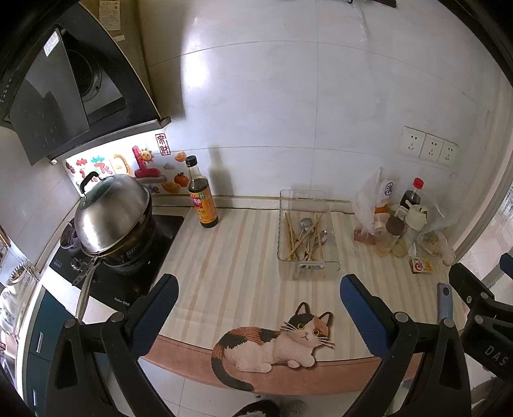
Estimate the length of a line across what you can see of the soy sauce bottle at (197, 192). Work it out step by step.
Physical size: about 6.1 cm
Edge pixels: (190, 195), (210, 188)
Size in the image = sqrt((210 - 190)^2 + (195 - 188)^2) = 21 px
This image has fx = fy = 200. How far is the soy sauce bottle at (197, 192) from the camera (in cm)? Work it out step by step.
Distance = focal length * physical size / size in the image = 200 * 6.1 / 21 = 58.1 cm
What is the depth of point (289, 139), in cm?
50.6
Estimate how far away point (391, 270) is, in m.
0.47
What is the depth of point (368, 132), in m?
0.44
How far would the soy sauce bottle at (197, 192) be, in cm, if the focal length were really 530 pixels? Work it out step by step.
Distance = focal length * physical size / size in the image = 530 * 6.1 / 21 = 154.0 cm
